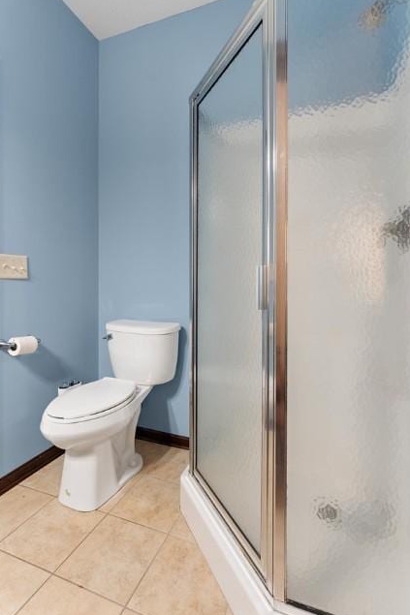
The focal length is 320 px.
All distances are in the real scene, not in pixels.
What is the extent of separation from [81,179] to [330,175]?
154cm

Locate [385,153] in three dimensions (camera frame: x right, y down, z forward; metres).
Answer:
(0.43, -0.37, 0.74)

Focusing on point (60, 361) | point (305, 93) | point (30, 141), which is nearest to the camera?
point (305, 93)

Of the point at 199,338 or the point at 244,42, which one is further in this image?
the point at 199,338

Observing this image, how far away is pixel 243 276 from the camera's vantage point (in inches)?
40.6

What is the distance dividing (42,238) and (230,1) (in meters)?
1.63

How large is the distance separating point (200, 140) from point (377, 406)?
46.1 inches

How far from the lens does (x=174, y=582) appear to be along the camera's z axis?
1.07m

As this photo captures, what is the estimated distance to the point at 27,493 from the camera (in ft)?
4.86

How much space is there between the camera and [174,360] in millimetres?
1738

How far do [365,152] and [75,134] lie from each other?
164 centimetres

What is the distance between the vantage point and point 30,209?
1.53 m

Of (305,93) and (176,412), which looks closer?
(305,93)

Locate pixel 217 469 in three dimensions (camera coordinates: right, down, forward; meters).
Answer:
(0.05, 0.59, 1.22)

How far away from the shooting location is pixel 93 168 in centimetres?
193

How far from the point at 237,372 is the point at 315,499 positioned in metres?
0.40

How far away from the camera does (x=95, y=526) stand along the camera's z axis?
51.1 inches

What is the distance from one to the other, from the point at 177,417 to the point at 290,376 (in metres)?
1.21

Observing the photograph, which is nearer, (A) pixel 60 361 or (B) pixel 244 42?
(B) pixel 244 42

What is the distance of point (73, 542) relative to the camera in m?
1.22

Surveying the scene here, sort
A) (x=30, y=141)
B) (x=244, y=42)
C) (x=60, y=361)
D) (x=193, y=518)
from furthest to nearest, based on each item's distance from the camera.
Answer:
(x=60, y=361), (x=30, y=141), (x=193, y=518), (x=244, y=42)

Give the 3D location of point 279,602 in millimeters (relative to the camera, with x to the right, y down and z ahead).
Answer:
(186, 732, 859)

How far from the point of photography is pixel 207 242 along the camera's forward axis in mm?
1277
